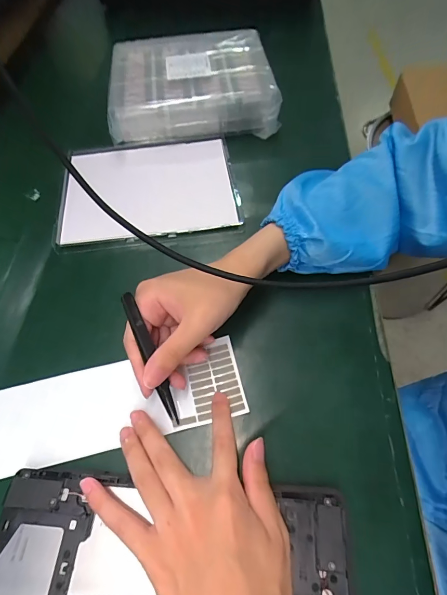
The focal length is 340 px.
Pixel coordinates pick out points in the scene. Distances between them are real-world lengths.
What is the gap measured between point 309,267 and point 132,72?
37.5 cm

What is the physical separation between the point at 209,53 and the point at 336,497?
551 mm

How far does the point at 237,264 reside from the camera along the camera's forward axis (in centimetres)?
28.5

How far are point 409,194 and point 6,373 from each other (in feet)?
1.36

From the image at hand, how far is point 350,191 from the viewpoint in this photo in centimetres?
33.1

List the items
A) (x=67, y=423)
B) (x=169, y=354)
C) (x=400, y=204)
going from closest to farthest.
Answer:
(x=169, y=354) < (x=67, y=423) < (x=400, y=204)

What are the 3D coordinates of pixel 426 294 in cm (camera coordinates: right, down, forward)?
(66.8, -1.1, 112.2)

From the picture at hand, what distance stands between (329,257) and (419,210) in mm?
109

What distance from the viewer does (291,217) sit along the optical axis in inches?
12.18

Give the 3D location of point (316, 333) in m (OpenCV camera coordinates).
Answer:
(0.090, 0.034, 0.330)

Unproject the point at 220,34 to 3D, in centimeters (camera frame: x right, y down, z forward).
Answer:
(-0.5, -37.9, 49.0)

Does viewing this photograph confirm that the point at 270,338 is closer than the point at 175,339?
No

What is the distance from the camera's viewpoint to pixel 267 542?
0.680ft

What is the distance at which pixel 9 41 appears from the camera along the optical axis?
794mm

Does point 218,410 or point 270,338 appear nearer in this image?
point 218,410

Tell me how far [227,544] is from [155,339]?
156 millimetres

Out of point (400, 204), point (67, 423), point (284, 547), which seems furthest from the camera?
point (400, 204)

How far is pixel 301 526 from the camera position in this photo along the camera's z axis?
23.3cm

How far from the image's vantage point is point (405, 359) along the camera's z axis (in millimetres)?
1044

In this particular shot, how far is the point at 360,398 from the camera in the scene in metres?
0.29

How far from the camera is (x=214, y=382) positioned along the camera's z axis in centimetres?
30.2

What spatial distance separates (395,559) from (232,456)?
0.13 meters

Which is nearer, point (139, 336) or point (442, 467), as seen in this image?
point (139, 336)
